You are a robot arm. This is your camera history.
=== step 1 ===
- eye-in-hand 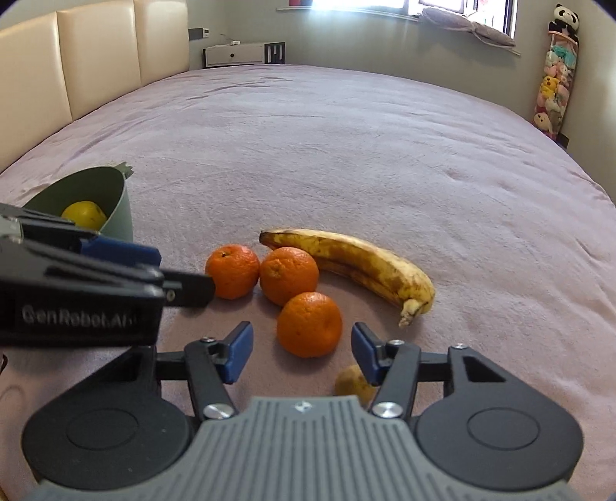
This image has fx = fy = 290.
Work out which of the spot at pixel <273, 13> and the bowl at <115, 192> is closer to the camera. the bowl at <115, 192>
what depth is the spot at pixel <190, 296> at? 134 mm
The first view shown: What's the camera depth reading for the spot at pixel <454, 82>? 1620 mm
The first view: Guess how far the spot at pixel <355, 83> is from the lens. 934 mm
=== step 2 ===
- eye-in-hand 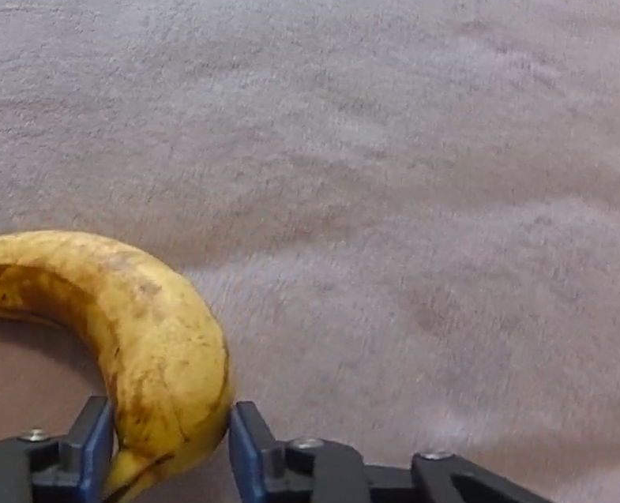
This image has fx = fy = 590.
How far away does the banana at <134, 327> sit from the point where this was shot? 134 mm
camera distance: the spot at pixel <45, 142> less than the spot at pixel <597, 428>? no
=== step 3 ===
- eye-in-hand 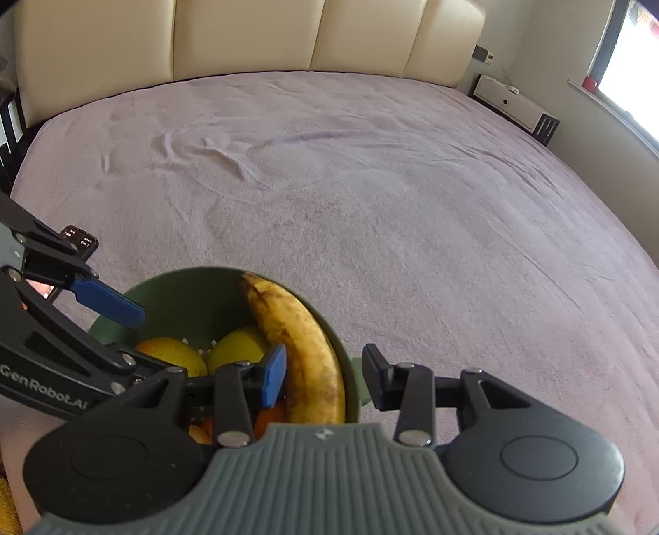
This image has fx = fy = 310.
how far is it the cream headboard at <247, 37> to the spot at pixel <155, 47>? 273 mm
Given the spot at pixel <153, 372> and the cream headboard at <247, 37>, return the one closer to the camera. the spot at pixel <153, 372>
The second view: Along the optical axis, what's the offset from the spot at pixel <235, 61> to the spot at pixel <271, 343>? -95 mm
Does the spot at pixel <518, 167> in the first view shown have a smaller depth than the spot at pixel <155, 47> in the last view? yes
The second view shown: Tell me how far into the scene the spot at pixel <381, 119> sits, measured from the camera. 272 mm
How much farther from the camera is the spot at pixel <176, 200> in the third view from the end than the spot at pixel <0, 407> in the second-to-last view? 146 mm
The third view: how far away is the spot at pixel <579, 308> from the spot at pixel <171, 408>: 582 mm
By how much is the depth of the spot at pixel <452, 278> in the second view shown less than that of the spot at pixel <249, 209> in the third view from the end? 101 mm
